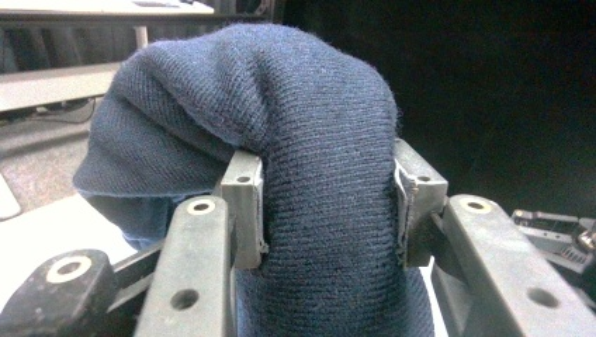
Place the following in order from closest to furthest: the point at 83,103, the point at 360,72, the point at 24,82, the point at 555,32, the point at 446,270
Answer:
the point at 446,270, the point at 360,72, the point at 555,32, the point at 24,82, the point at 83,103

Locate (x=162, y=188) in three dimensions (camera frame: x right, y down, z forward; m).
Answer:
(-0.049, 0.007, 0.110)

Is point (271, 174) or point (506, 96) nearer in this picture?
point (271, 174)

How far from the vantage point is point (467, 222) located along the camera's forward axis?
69 millimetres

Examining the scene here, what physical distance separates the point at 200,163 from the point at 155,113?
2.2 cm

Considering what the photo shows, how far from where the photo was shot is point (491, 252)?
0.060m

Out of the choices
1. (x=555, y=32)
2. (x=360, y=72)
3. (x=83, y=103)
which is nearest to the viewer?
(x=360, y=72)

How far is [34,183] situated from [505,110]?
186.6 centimetres

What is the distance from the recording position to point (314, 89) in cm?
9.2

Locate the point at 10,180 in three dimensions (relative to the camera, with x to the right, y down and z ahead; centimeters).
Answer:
(-124.5, 5.0, 131.2)

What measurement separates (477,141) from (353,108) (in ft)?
3.673

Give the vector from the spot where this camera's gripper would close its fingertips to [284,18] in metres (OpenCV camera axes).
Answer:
(-0.082, -0.800, 1.506)

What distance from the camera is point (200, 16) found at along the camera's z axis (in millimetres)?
1282

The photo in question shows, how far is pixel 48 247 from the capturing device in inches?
13.89

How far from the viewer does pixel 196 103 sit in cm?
9.3

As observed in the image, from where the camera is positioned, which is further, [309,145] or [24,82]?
[24,82]

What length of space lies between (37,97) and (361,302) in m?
1.826

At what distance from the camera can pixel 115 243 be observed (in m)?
0.366

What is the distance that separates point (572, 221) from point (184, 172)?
1.264ft

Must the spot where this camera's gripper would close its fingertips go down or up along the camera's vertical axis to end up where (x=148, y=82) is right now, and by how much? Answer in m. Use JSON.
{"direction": "up", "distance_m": 0.031}

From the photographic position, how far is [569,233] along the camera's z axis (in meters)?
0.303

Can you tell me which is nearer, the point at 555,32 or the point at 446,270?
the point at 446,270

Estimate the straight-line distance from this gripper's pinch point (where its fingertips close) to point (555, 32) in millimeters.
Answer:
1066

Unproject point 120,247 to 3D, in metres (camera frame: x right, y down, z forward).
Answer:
(-0.212, 0.094, 0.361)

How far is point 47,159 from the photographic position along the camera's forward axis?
1.458 meters

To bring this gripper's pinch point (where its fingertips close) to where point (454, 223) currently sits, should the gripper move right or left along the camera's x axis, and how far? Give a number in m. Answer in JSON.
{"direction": "right", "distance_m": 0.027}

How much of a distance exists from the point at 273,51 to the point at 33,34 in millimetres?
2292
